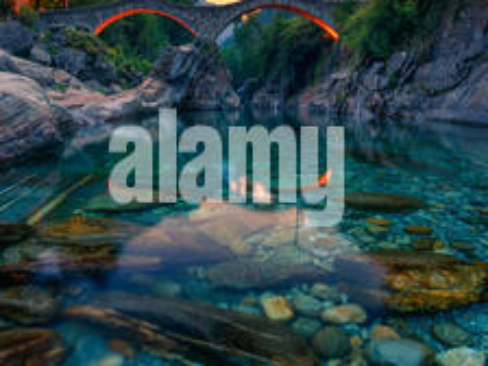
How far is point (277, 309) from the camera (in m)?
2.705
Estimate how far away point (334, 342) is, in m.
2.314
